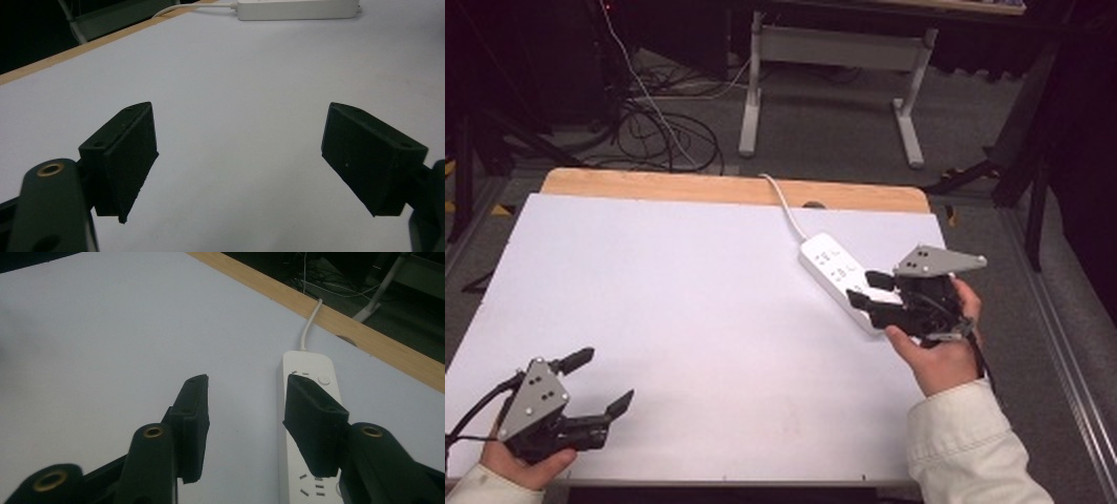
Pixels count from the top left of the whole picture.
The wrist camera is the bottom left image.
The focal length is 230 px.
* **real distance the surface at x=117, y=443 to the power strip @ x=298, y=470 (cm):** 18.9
* **shallower of the power strip @ x=298, y=470 and the surface at x=169, y=440:** surface at x=169, y=440
* **range delta the surface at x=308, y=285 minus the surface at x=320, y=494 (cm):** 151.5
* **nearer of the surface at x=295, y=461 and the surface at x=117, y=443:** surface at x=295, y=461
* **depth reading for the surface at x=293, y=279 (cm):** 170.4
* **depth at the surface at x=279, y=474 (cm):** 23.2
